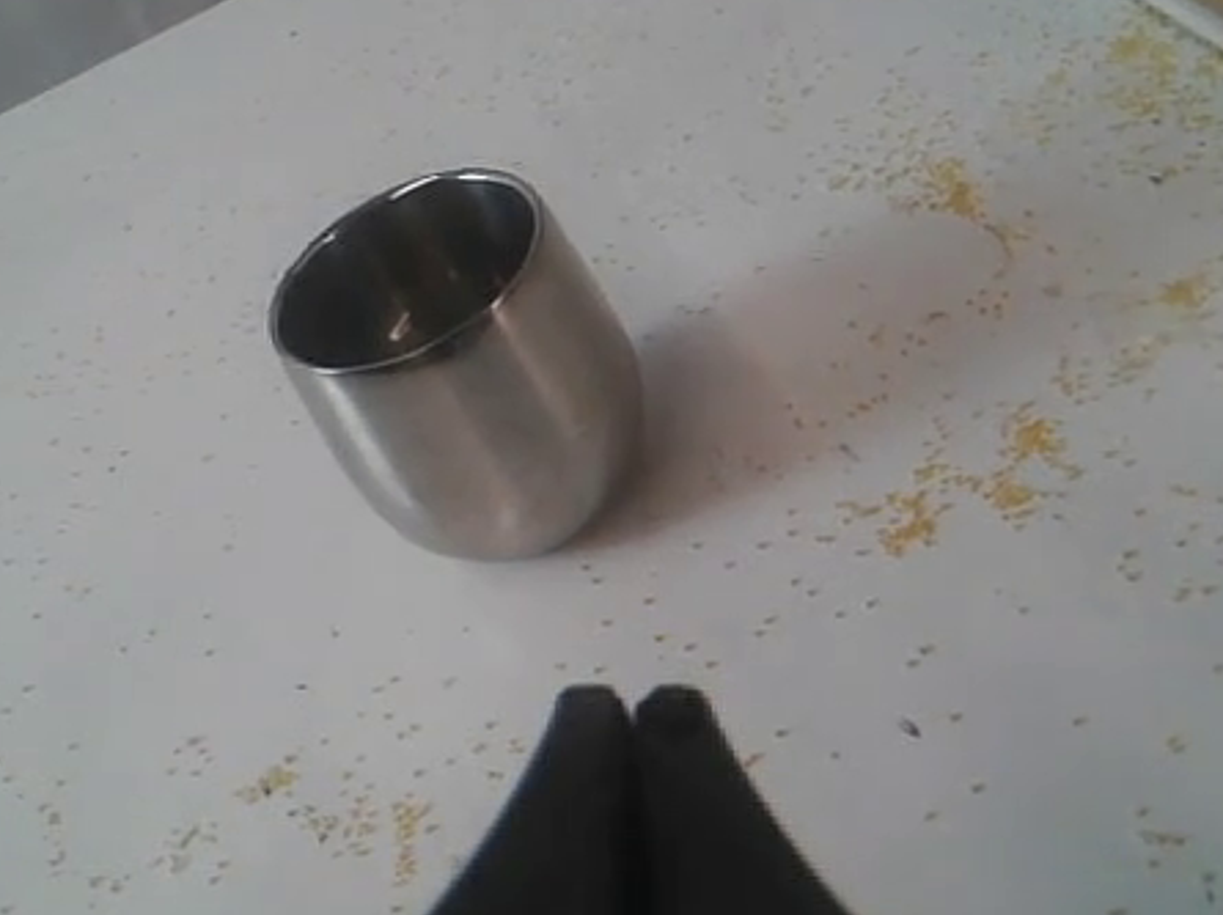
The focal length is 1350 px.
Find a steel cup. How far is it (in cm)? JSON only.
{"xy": [457, 366], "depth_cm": 27.9}
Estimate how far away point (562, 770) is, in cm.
9.8
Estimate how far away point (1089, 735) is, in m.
0.248
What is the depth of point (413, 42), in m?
0.563
